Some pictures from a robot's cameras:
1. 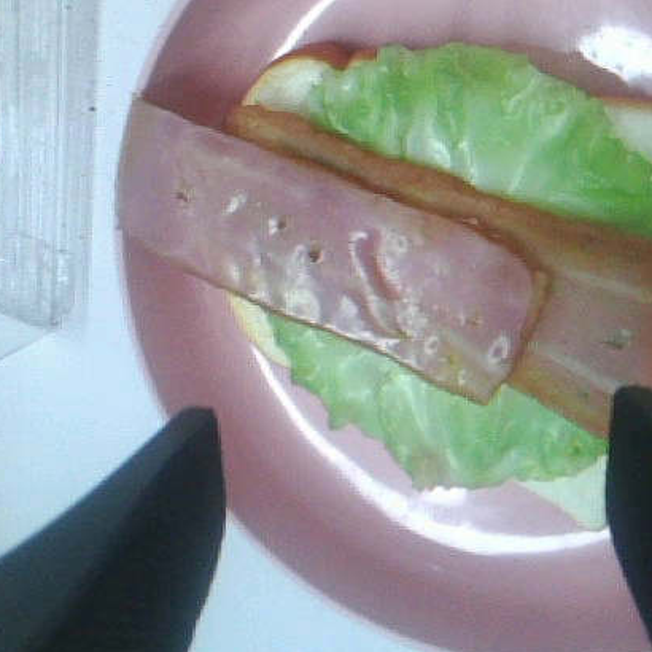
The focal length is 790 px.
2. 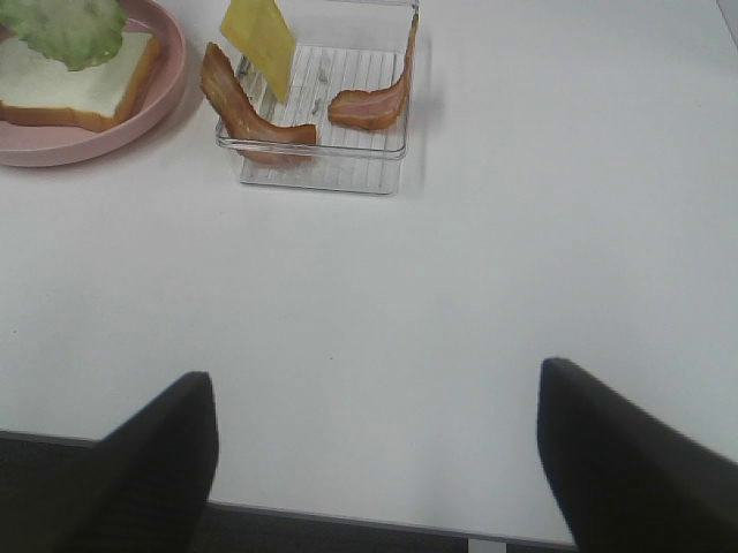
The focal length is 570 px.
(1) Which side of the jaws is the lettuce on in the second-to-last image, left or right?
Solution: right
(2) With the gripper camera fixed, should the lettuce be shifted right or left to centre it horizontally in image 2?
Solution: right
